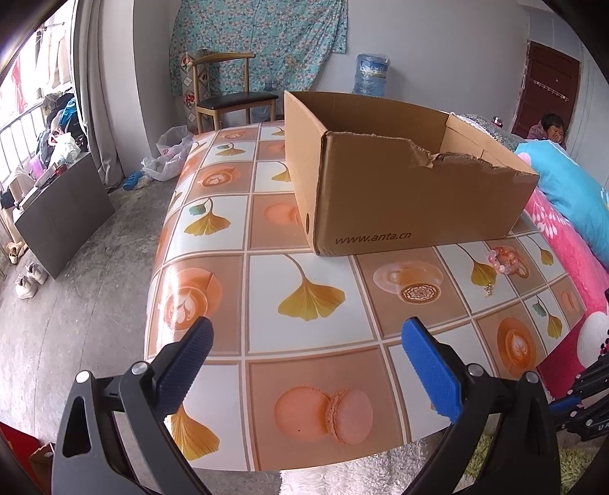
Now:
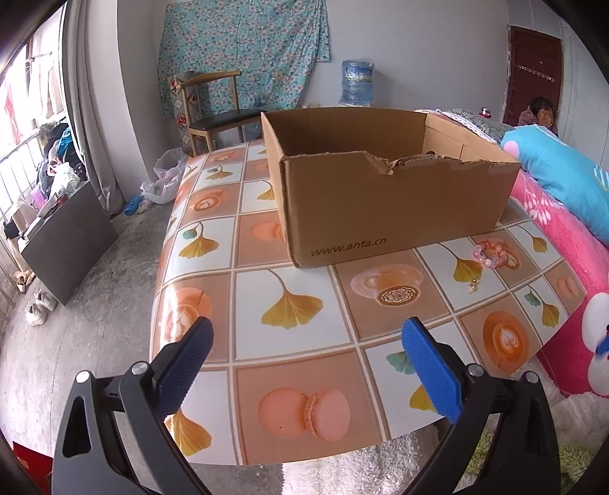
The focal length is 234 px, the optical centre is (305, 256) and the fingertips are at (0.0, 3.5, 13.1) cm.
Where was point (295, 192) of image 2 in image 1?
[332, 172]
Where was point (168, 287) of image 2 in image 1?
[170, 266]
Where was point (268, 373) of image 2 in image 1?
[286, 370]
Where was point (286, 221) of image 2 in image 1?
[316, 203]
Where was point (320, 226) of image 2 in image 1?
[350, 212]
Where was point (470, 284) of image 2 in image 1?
[486, 288]
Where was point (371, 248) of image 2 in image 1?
[395, 241]
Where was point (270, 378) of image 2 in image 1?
[287, 375]
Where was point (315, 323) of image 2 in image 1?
[337, 316]
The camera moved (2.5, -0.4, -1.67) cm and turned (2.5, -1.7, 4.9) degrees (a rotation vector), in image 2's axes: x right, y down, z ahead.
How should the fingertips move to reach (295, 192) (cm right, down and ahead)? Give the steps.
Match in image 1: (332, 172)
Lens distortion: small
Without the rotation = (332, 172) rotated by (-2.5, 1.7, -4.9) degrees = (332, 181)
Parallax in x = 332 - 295 = 37 px
Pixels from centre = 332 - 305 = 27 px
Depth = (focal length * move right - pixels from centre * move ahead) / parallax = (234 * 2.5 - 27 * (-1.67)) / 37 = (585 - (-45.09)) / 37 = 630.09 / 37 = 17.0 cm
Right of the camera ~ -0.7 cm
Down from the camera ~ -4.8 cm
From the fingertips = (right, down, depth) - fingertips = (-0.7, -4.8, 17.0) - (0.0, 3.5, 13.1) = (-0.7, -8.3, 3.9) cm
Would closing now pinch that exact spot? no
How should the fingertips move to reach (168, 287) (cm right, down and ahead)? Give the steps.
Match in image 1: (170, 266)
Lens distortion: too large to triangulate
Depth by eye ~ 22.0 cm
Right of the camera ~ -14.7 cm
Down from the camera ~ 3.3 cm
From the fingertips = (right, down, depth) - fingertips = (-14.7, 3.3, 22.0) - (0.0, 3.5, 13.1) = (-14.7, -0.2, 8.9) cm
Would closing now pinch that exact spot? no
